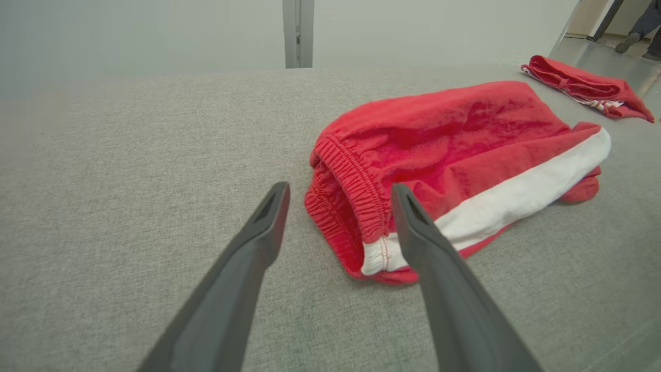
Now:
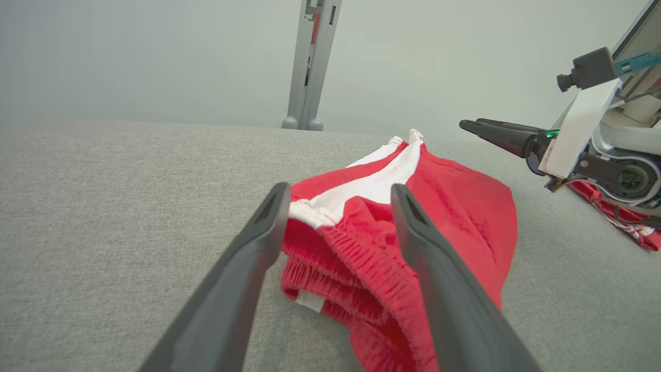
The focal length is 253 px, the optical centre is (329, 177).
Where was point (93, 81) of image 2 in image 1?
[121, 67]
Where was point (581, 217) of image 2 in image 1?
[544, 98]
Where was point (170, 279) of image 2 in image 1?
[202, 133]
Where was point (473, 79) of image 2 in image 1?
[455, 13]
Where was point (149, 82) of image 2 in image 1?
[165, 60]
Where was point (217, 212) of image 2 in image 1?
[229, 104]
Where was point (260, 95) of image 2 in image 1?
[259, 59]
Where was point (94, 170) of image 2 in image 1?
[141, 94]
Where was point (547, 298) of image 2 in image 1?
hidden
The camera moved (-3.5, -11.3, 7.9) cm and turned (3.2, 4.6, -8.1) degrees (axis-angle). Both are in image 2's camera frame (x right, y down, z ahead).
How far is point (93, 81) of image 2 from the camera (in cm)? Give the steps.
Same point in image 1: (121, 67)
Lens distortion: too large to triangulate
Estimated depth ≈ 48.5 cm
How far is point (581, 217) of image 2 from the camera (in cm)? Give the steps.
Same point in image 1: (544, 98)
Lens distortion: too large to triangulate
Estimated depth ≈ 34.4 cm
